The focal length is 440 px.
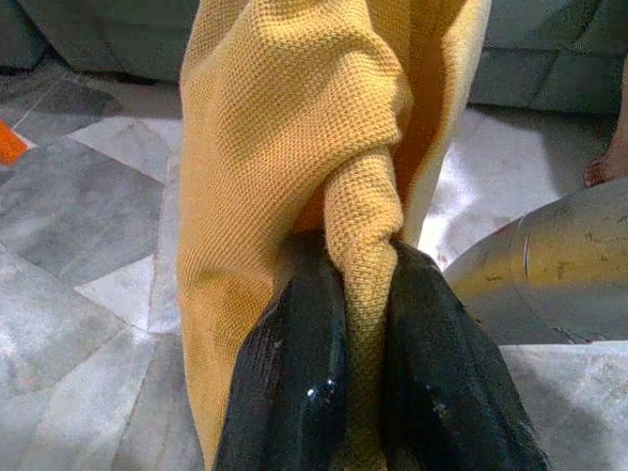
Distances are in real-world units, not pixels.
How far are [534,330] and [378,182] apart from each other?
0.284 meters

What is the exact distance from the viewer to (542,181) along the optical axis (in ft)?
3.164

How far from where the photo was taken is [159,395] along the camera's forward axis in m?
0.767

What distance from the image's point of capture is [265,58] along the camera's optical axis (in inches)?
3.12

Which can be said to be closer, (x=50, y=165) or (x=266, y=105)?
(x=266, y=105)

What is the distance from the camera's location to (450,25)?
3.35 inches

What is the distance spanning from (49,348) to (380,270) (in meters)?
0.911

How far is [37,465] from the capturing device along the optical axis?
710mm

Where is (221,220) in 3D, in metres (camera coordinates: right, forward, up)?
(-0.021, 0.100, 0.003)

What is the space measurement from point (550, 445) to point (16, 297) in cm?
99.9

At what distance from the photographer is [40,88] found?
3.842 feet

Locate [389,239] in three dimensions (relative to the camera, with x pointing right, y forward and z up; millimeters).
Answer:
(13, 76, -1)

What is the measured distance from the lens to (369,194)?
72 mm

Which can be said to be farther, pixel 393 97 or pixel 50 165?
pixel 50 165

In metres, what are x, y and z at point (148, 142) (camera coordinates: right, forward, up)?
(-0.409, 1.074, 0.231)

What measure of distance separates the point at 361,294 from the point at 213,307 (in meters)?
0.061

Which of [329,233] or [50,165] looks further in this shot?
[50,165]

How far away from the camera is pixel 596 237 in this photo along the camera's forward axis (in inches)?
9.52

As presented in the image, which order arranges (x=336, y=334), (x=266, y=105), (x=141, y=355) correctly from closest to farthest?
(x=336, y=334)
(x=266, y=105)
(x=141, y=355)

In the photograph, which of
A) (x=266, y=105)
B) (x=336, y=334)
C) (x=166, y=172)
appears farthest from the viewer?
(x=166, y=172)

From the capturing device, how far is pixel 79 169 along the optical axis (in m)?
1.024

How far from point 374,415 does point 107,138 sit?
1.170 meters

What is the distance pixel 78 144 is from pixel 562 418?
1175 millimetres
